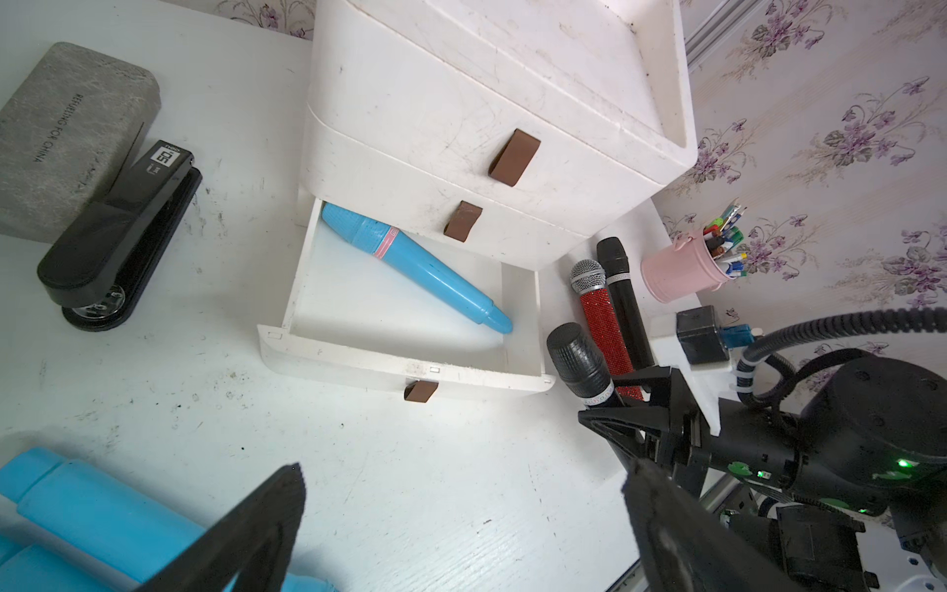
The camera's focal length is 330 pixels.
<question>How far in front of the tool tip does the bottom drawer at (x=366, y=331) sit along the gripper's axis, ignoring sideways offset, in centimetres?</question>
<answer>22.3 centimetres</answer>
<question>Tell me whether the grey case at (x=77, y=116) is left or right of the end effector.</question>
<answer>left</answer>
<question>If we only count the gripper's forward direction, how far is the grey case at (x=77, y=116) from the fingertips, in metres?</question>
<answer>0.227 metres</answer>
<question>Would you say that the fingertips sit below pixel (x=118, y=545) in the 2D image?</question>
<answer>no</answer>
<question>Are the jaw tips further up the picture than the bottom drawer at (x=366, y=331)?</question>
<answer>no</answer>
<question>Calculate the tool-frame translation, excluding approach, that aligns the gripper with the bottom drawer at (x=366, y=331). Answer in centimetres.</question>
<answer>left: 10.3 centimetres / down: 9.9 centimetres</answer>
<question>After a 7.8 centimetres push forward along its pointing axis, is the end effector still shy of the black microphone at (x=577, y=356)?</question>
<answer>yes</answer>
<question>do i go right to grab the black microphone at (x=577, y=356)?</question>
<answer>yes</answer>
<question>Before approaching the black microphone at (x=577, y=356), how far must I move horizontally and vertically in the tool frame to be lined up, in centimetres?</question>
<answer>right: 10.1 centimetres / down: 10.1 centimetres</answer>
